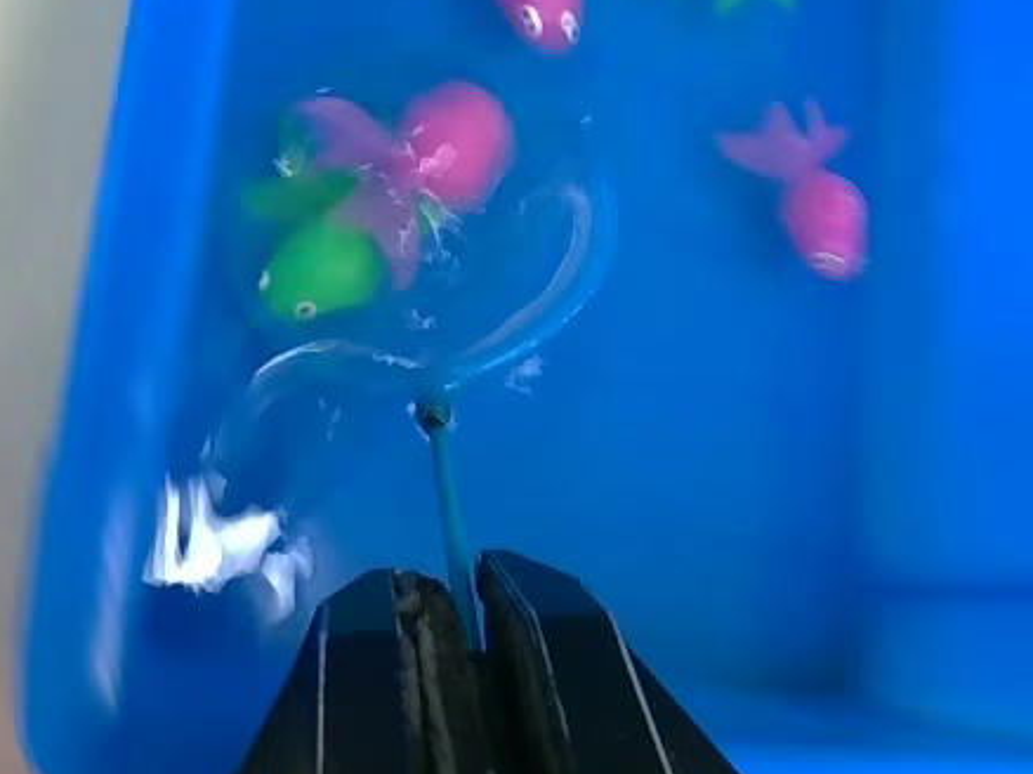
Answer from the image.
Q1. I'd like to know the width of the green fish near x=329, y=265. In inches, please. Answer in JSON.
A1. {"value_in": 0.8}

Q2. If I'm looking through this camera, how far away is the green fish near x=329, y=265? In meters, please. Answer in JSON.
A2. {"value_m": 0.153}

